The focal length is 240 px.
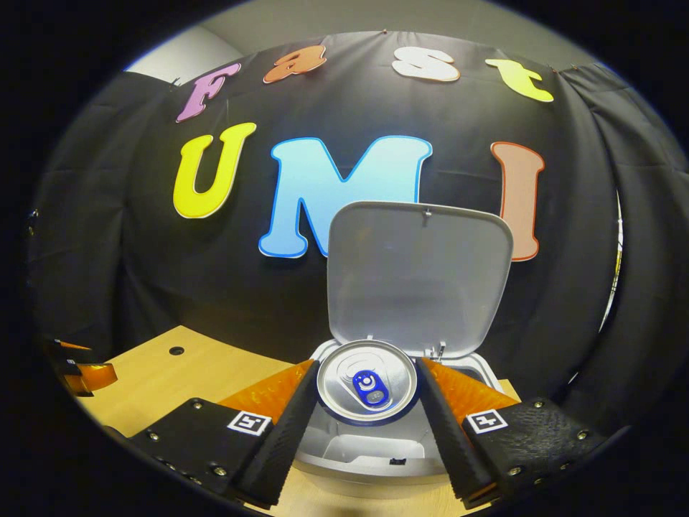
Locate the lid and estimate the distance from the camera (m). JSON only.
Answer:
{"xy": [419, 276], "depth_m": 0.218}

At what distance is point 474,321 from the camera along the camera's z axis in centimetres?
21.3

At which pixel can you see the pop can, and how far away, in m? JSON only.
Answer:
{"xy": [368, 383], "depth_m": 0.115}

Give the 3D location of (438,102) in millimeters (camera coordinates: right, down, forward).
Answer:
(204, -415, 378)

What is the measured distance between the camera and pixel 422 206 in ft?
0.649

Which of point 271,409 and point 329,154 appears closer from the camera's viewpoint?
point 271,409

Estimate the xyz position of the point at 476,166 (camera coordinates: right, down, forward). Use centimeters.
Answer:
(26.4, -21.9, 37.9)

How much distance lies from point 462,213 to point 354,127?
373 mm

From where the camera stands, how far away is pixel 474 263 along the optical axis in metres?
0.199

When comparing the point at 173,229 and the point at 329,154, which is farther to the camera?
the point at 173,229

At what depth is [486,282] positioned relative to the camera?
0.199 metres

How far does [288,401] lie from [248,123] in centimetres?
66.8

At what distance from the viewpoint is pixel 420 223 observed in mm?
202

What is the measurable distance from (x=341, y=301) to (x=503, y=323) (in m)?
0.430

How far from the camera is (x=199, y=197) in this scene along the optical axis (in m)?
0.507

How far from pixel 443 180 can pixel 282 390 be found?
452mm

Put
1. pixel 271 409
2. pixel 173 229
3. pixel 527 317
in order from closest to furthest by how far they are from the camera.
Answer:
pixel 271 409 → pixel 527 317 → pixel 173 229

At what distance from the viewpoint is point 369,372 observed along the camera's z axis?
11.8 centimetres

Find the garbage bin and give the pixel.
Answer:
[372,456]

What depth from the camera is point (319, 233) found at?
1.489 ft
